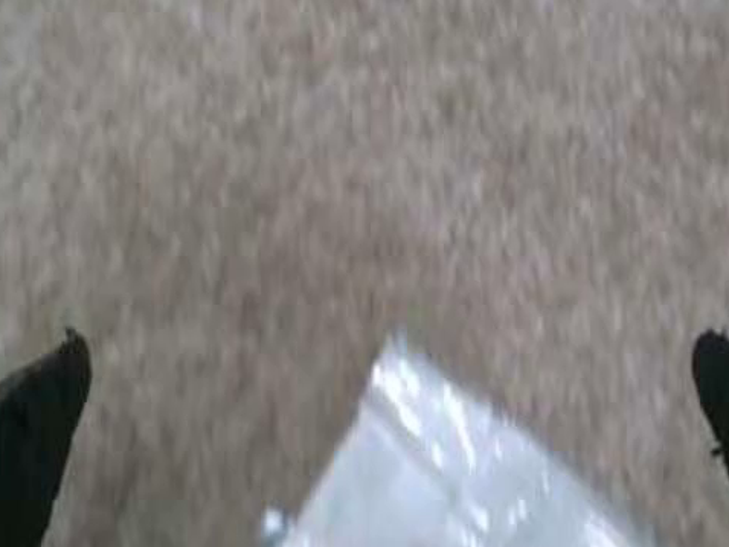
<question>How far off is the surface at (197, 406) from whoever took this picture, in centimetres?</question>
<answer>13.7 centimetres.</answer>
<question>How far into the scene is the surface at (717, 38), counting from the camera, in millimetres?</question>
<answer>196 millimetres.</answer>
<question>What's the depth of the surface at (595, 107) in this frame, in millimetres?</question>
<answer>181 millimetres.</answer>
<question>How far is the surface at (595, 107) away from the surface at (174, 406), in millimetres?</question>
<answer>111 millimetres.</answer>
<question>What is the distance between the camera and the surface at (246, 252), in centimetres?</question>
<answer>15.2 centimetres.</answer>
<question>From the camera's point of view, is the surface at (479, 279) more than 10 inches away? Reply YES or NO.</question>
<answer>NO.</answer>
